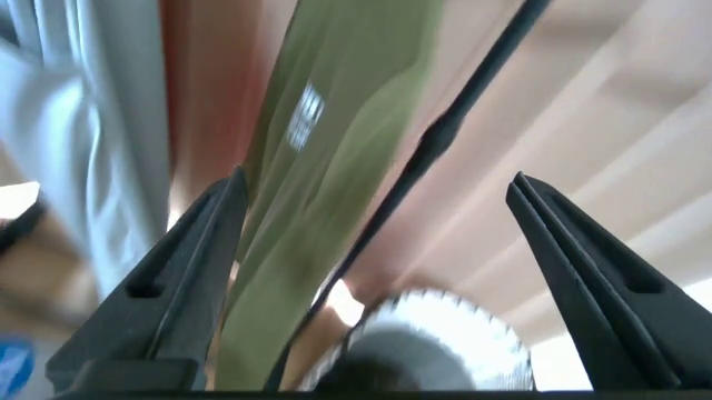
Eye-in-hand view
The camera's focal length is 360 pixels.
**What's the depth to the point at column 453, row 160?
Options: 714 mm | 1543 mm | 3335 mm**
714 mm

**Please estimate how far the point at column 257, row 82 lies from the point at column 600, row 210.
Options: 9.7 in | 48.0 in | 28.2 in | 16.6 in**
28.2 in

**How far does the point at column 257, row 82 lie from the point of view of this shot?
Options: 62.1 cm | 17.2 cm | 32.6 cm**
62.1 cm

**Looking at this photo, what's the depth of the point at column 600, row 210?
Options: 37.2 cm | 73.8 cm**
73.8 cm

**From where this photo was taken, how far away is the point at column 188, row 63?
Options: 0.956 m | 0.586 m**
0.586 m

